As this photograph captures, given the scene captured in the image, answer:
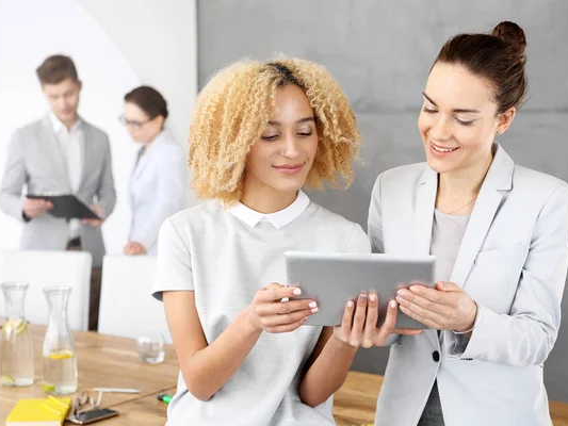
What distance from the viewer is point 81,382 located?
93.2 inches

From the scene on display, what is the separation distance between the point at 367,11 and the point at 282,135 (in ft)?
8.45

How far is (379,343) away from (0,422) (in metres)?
1.04

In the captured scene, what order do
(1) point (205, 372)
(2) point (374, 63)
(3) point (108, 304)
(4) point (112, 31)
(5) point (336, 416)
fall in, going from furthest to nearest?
1. (4) point (112, 31)
2. (2) point (374, 63)
3. (3) point (108, 304)
4. (5) point (336, 416)
5. (1) point (205, 372)

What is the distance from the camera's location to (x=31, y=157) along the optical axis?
4.94m

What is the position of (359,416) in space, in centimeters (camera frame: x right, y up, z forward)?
(19, -52, 204)

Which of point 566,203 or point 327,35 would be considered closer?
point 566,203

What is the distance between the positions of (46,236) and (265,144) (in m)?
3.57

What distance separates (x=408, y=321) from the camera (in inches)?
60.4

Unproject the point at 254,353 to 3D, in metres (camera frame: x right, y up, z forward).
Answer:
(-0.06, -0.29, 1.66)

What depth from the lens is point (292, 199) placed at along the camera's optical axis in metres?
1.76

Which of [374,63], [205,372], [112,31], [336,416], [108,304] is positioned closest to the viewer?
[205,372]

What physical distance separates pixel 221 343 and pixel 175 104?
335 centimetres

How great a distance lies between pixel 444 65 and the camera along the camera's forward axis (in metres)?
1.68

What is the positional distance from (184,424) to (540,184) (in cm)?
90

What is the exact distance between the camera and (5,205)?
506cm

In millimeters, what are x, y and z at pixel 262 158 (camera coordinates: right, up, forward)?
(-44, 113, 1658)

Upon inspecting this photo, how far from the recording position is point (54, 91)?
4.97 m

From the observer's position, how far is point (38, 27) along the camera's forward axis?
4.96 metres

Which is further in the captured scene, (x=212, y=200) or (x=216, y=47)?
(x=216, y=47)

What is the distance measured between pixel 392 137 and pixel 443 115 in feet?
7.72

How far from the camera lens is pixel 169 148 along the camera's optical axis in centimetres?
470

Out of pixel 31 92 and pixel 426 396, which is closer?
pixel 426 396
